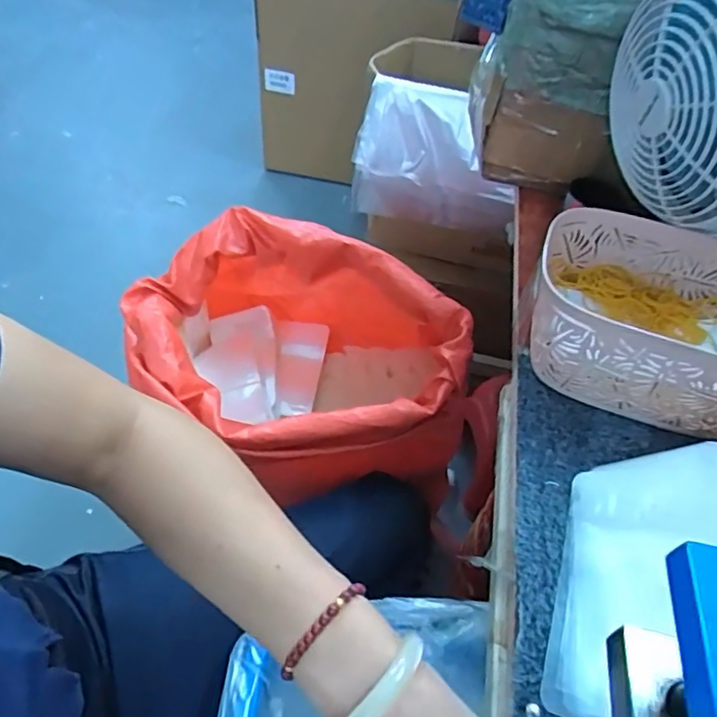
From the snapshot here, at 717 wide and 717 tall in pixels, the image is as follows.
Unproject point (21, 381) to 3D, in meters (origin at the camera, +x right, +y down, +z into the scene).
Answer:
(-0.189, 0.013, 0.322)

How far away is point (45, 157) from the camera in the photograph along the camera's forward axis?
6.049ft

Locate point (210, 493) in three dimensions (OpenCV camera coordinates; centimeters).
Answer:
(-8.7, 8.0, 33.9)

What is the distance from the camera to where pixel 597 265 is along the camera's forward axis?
572mm

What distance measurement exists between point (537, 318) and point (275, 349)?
1.556 feet

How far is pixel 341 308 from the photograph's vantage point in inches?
33.98

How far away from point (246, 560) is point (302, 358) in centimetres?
56.8

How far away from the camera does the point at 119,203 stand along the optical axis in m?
1.782

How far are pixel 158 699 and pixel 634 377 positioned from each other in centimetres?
49.8

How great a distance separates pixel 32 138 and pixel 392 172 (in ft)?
4.432

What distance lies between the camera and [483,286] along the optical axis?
4.350ft

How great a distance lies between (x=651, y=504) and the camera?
0.421 metres

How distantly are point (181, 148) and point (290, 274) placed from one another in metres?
1.397

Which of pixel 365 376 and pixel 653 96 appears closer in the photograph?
pixel 653 96

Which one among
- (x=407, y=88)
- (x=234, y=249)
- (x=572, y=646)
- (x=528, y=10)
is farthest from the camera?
(x=407, y=88)

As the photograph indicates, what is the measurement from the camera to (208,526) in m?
0.329

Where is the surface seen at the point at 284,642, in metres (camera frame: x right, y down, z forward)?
(-0.040, 0.152, 0.307)

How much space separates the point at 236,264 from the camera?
0.790 meters

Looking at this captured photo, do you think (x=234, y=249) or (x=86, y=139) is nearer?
(x=234, y=249)

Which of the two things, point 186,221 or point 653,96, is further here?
point 186,221

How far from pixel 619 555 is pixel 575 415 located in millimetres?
134

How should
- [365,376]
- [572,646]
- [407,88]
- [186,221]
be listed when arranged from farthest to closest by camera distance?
[186,221]
[407,88]
[365,376]
[572,646]

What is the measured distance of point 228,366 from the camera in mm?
872
